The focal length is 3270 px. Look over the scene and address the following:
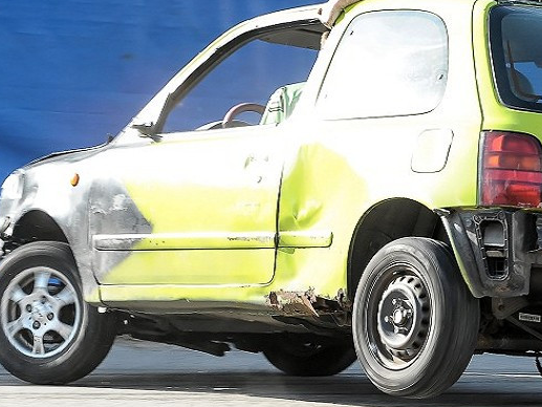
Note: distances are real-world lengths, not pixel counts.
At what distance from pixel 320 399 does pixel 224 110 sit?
725cm

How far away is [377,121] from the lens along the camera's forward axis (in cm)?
1302

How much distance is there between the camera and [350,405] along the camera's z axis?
13.8m

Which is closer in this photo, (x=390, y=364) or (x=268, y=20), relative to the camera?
(x=390, y=364)

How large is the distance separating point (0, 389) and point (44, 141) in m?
6.28

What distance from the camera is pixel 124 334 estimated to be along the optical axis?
1556 centimetres

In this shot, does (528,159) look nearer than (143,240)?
Yes

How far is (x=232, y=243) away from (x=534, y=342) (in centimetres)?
151

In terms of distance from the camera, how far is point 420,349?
12.2 m

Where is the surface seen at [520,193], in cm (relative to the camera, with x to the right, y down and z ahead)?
(91, -4, 1195)

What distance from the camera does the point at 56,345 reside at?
15.5 meters

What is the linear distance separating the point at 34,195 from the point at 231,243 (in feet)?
7.26

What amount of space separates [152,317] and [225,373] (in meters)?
2.41

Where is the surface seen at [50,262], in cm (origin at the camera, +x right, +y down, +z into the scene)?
(-104, 28, 1550)

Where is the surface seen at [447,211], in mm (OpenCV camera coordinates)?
(653, 29, 12135)

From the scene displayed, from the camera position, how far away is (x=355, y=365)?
64.0 feet

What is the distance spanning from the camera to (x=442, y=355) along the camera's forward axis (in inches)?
468

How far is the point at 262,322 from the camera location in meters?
14.1

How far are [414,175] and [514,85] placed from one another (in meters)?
0.52

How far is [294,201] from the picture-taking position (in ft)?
44.0

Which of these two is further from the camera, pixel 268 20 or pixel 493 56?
pixel 268 20
